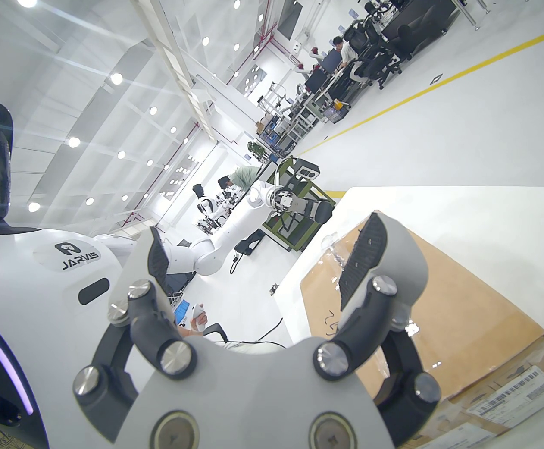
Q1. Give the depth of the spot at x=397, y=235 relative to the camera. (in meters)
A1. 0.084 meters

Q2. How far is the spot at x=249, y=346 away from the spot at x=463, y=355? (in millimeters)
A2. 904 millimeters

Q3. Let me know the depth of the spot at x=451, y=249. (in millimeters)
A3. 419 millimeters

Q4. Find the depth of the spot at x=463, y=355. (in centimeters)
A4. 18.3 centimeters

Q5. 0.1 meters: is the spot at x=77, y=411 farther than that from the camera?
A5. Yes

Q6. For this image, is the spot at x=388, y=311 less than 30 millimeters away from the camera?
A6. No

